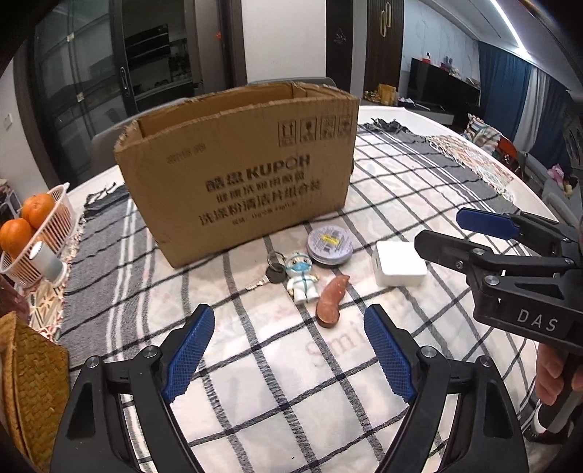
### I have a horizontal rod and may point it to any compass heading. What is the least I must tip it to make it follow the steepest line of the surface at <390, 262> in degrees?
2

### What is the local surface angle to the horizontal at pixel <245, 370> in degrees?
0

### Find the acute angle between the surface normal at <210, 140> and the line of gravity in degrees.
90

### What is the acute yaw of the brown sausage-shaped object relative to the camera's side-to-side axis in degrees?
70

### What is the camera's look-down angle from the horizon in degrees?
47

